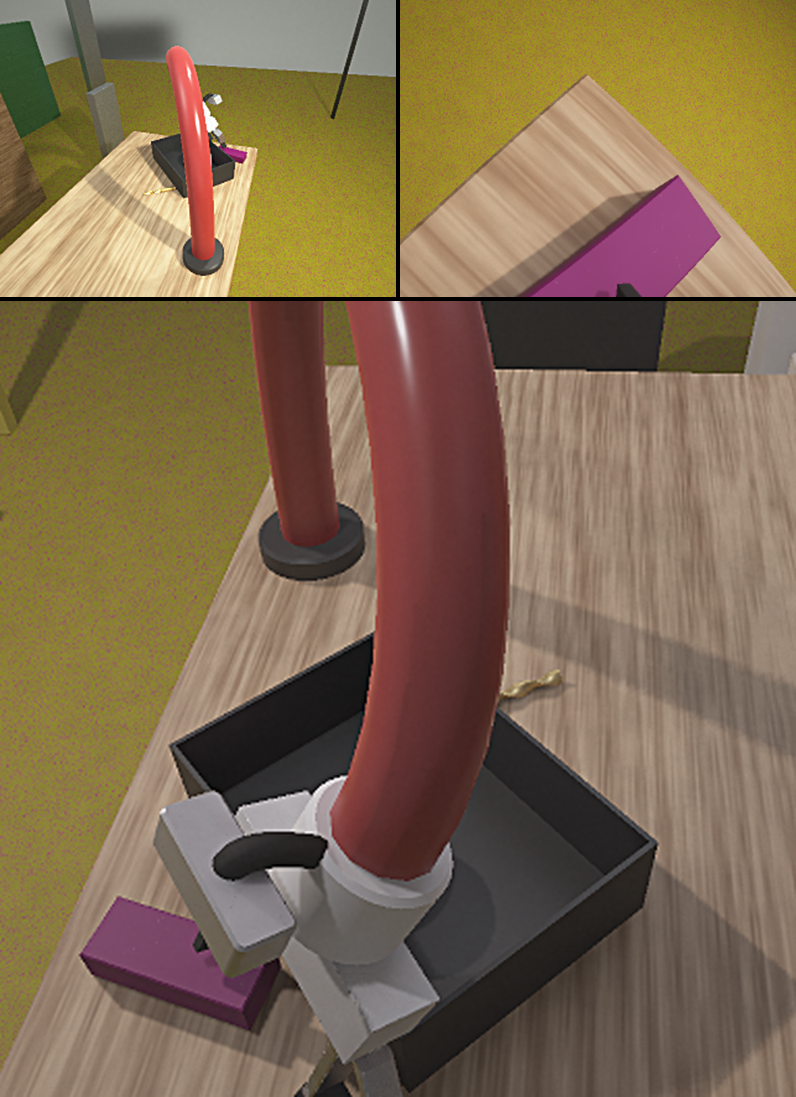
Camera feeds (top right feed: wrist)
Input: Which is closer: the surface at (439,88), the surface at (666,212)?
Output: surface at (666,212)
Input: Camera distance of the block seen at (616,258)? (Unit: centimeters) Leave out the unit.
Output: 15.9
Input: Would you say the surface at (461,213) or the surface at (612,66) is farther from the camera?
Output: surface at (612,66)
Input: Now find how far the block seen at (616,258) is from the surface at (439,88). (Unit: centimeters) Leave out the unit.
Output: 110.2
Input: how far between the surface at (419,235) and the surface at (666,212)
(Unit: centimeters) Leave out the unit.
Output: 11.6
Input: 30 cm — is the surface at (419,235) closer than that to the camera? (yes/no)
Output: yes
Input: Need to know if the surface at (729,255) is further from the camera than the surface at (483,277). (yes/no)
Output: yes
